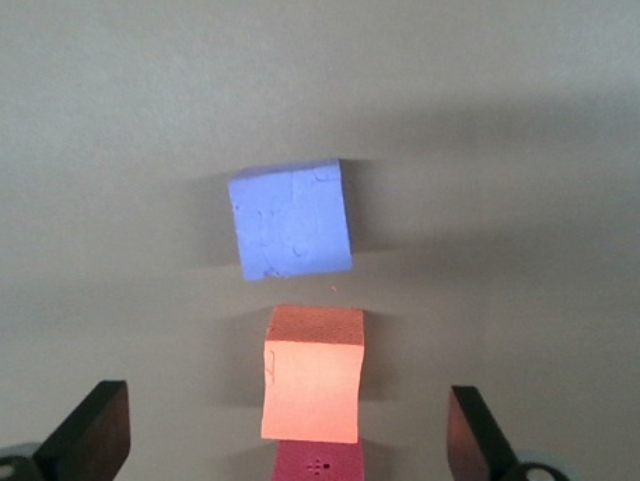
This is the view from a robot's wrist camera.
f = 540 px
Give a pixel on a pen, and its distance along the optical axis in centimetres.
I can't find the pen in this picture.

From the viewpoint of this shot, is the surface at 530,434 under 60 cm away?
yes

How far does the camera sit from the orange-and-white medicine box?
I don't see the orange-and-white medicine box anywhere in the frame.

Camera-to-surface at 49,408 range?
40.1 cm from the camera.

Point to a purple-blue cube, then give the depth in centimetres.
289,218, 30.0 cm

